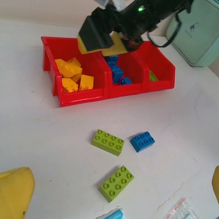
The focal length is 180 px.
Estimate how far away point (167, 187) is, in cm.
37.7
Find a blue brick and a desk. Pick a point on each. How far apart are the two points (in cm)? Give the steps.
Blue brick: pixel (142, 141), depth ≈ 40.6 cm
Desk: pixel (29, 123), depth ≈ 36.2 cm
Offset across the image ≈ 24.0 cm
Depth offset = 40.6 - 36.2 = 4.4 cm
Straight-line distance = √(offset across the image² + depth offset²) = √(24.0² + 4.4²) = 24.4 cm
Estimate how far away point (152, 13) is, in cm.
29.8
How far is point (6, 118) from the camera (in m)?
0.353
